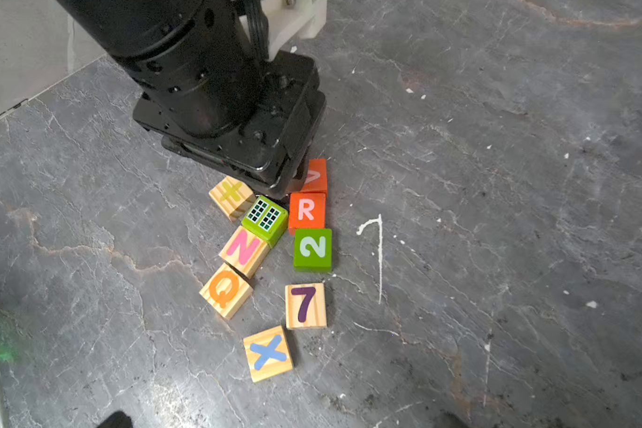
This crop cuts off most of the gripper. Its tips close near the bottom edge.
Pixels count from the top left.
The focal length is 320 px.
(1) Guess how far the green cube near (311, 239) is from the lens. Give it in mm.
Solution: roughly 247 millimetres
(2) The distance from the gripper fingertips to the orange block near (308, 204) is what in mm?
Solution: roughly 183 millimetres
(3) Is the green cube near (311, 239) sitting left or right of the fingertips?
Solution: right
